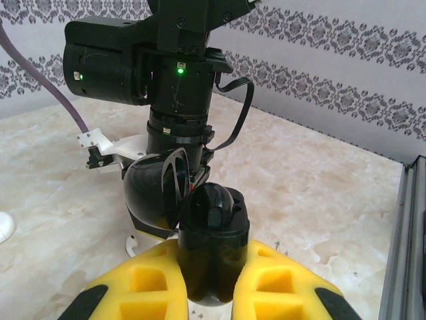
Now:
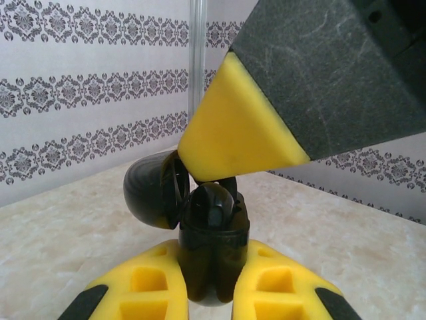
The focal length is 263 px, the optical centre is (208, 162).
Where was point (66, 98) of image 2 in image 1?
[41, 10]
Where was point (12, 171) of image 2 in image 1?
out of view
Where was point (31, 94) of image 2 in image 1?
[1, 1]
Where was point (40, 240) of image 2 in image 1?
[27, 154]
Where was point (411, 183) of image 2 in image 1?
[380, 120]
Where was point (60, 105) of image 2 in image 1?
[35, 18]
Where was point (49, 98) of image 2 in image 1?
[22, 8]
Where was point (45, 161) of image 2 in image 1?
[24, 80]
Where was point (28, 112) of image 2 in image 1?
[1, 22]
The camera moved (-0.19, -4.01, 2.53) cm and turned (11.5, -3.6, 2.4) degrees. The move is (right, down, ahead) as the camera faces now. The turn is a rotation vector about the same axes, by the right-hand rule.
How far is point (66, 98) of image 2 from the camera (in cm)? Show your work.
Same point in image 1: (41, 10)
Lens distortion: small
Without the rotation = (41, 10) rotated by (-11.5, 3.6, -2.4) degrees = (71, 83)
Shift in y = 83 - 98 = -15 px
Pixels from centre = 83 - 162 = -79 px
Depth = (focal length * move down - pixels from centre * move ahead) / shift = (263 * (-4.01) - (-79) * 2.53) / (-15) = (-1054.63 - (-199.87)) / (-15) = -854.76 / (-15) = 57.0 cm
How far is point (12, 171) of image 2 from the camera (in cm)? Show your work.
Same point in image 1: out of view, so can't triangulate
Estimated depth ≈ 52.4 cm
